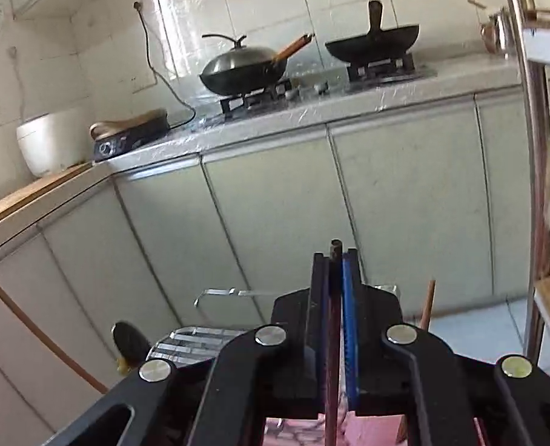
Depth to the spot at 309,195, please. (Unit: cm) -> Depth: 105 centimeters.
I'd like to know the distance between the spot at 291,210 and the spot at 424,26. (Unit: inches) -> approx 35 inches
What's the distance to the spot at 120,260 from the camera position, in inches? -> 48 inches.
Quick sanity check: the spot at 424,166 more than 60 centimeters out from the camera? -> Yes
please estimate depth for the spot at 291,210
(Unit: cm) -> I'd say 109 centimeters.
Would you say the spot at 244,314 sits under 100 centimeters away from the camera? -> No
